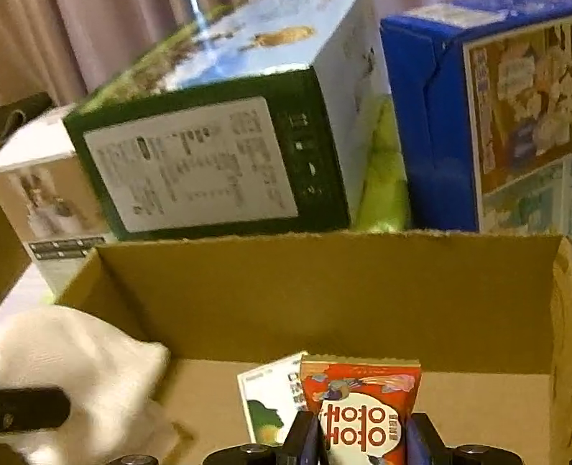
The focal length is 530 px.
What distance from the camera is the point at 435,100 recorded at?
349 millimetres

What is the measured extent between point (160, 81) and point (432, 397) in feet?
0.977

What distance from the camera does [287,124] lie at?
1.125ft

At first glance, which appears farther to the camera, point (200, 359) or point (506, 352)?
point (200, 359)

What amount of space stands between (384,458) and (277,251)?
0.752 feet

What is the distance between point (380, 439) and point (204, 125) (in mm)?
272

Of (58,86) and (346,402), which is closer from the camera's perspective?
(346,402)

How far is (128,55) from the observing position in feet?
4.905

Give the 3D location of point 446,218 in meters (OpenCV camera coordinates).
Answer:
(0.122, -0.012, 0.401)

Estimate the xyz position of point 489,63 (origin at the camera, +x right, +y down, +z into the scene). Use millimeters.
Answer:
(124, -110, 312)

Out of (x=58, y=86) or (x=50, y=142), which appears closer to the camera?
(x=50, y=142)

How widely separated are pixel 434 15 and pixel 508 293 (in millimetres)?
194

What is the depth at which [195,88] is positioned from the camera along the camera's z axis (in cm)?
34.4

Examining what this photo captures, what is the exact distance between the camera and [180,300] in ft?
1.343

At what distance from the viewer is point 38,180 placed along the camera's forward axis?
0.470 m

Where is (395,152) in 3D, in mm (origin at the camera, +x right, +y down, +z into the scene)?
(95, -71, 467)

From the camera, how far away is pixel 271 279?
367 millimetres

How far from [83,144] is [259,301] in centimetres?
18.2

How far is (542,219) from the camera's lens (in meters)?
0.397

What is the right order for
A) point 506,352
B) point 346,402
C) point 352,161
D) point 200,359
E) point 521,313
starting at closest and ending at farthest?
point 346,402, point 521,313, point 506,352, point 352,161, point 200,359

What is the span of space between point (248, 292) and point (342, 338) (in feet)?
0.246

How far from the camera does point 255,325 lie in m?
0.404

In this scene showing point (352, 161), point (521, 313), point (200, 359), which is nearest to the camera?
point (521, 313)
